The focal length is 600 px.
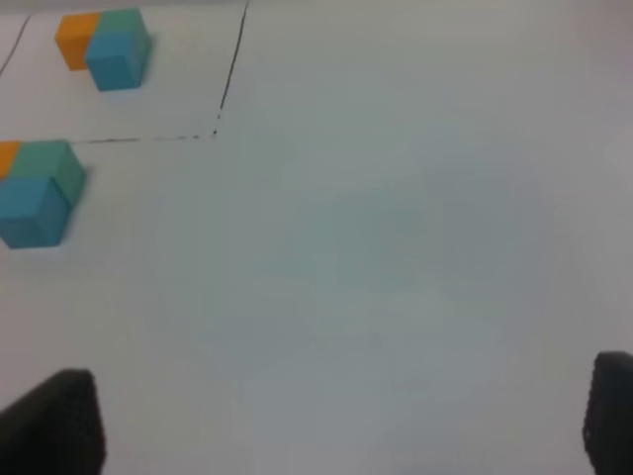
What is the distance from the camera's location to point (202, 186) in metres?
0.509

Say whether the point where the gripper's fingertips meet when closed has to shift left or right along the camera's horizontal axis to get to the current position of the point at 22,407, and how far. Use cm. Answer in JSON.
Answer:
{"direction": "left", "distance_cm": 5.1}

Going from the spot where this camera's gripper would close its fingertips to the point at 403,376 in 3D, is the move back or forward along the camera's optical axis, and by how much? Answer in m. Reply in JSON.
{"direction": "forward", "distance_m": 0.266}

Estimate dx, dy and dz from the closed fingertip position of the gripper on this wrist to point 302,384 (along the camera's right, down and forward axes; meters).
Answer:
(-0.013, 0.064, 0.267)

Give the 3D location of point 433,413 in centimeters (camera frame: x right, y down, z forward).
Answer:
(7.0, 10.7, 37.0)

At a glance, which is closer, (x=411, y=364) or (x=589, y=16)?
(x=411, y=364)

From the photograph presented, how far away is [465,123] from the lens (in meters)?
0.535

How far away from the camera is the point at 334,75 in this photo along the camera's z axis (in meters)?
0.593

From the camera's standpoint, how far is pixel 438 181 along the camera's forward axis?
1.614ft

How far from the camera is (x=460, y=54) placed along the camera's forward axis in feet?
1.967

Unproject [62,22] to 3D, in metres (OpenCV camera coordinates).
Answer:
(-0.263, -0.222, 0.625)

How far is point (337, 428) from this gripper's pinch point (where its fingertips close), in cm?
26.2

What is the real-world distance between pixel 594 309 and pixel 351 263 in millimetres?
167

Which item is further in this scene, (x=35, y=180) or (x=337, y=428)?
(x=35, y=180)

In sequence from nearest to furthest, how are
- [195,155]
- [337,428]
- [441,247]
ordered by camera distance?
1. [337,428]
2. [441,247]
3. [195,155]

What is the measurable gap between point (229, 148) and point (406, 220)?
0.574 ft

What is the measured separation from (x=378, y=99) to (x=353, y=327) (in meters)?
0.247

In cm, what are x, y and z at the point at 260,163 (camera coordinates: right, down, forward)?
(-5.0, -6.5, 52.1)

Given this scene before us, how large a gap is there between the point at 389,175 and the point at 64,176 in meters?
0.264

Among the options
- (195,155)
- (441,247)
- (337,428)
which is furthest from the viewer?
(195,155)

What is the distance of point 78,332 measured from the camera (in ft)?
1.396

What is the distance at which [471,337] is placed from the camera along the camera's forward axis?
1.311 ft

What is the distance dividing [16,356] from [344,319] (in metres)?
0.226

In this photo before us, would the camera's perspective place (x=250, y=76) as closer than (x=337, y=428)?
No

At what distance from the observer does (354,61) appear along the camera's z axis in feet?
1.985

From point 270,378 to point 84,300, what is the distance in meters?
0.155

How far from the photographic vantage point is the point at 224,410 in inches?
14.97
